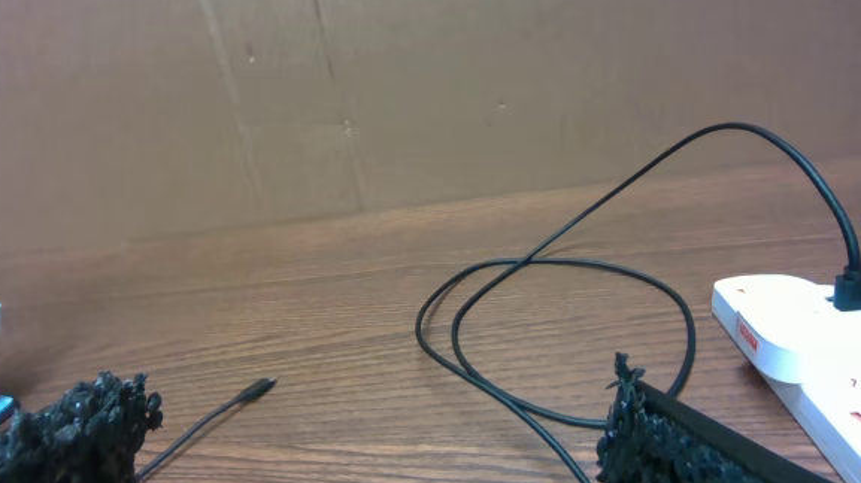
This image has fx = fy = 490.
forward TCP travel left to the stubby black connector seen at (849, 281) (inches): 6.3
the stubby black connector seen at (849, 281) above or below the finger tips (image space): above
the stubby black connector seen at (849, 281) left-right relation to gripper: right
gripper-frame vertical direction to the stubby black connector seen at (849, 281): down
